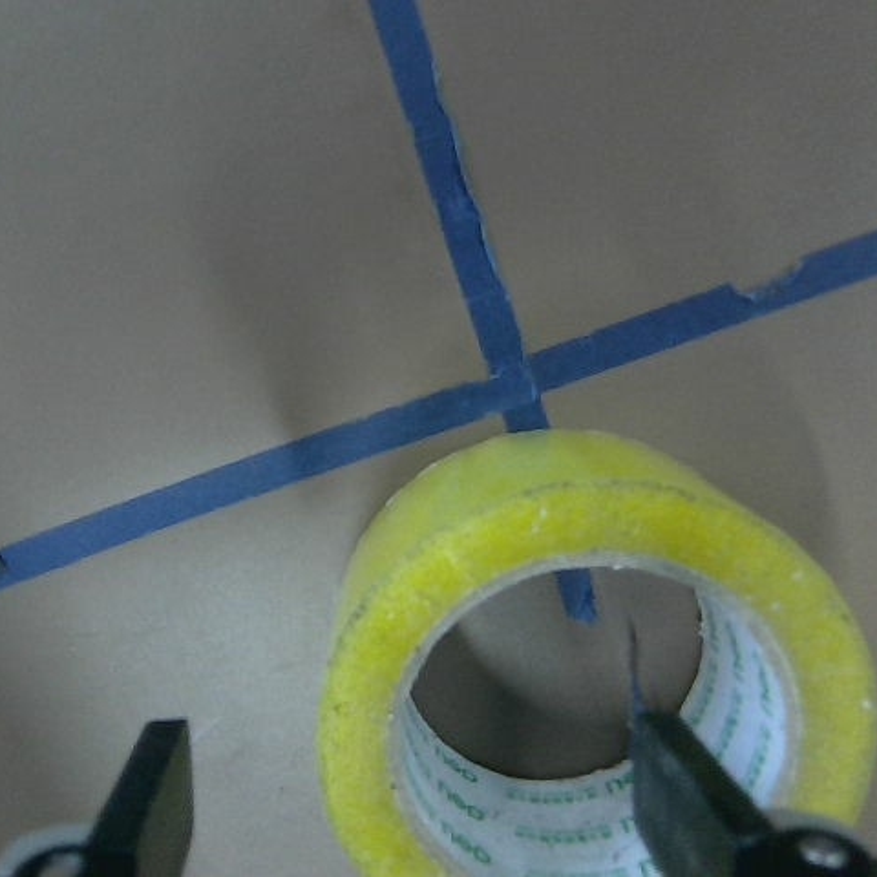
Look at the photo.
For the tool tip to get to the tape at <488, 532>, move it 1.5 cm to the right, 4.1 cm up and 0.5 cm forward.
